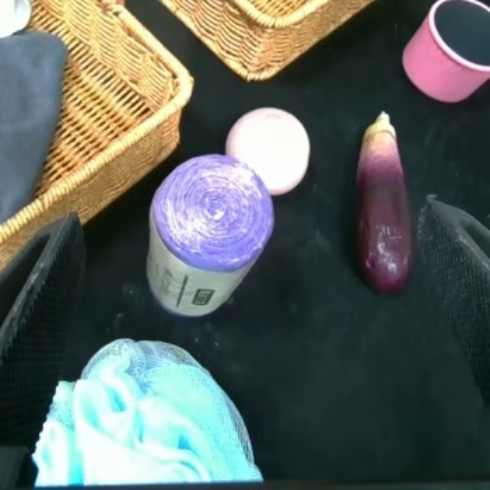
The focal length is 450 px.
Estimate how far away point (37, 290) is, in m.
0.09
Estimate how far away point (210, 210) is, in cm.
22.8
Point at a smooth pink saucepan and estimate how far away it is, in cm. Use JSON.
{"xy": [464, 46], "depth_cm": 43.4}
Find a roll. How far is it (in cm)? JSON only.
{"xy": [212, 219], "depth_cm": 22.7}
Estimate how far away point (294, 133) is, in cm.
34.3
